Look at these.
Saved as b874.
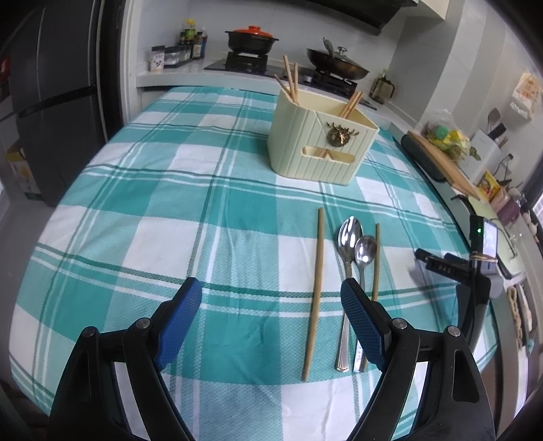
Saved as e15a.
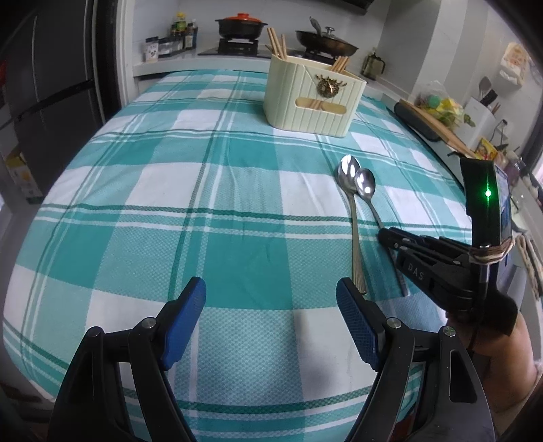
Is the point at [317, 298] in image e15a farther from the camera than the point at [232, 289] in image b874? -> No
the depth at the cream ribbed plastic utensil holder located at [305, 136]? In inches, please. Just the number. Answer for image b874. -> 11
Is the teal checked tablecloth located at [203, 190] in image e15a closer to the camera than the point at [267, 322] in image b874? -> No
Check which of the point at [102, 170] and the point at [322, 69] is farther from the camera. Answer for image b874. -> point at [322, 69]
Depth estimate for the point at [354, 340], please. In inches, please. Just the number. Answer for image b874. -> 7
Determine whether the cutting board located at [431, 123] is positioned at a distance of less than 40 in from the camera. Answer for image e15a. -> Yes
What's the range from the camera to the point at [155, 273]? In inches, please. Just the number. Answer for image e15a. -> 6
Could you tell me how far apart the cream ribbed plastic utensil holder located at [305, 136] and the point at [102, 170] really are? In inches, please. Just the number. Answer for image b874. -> 13
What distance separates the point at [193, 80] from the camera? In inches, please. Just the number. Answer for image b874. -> 22
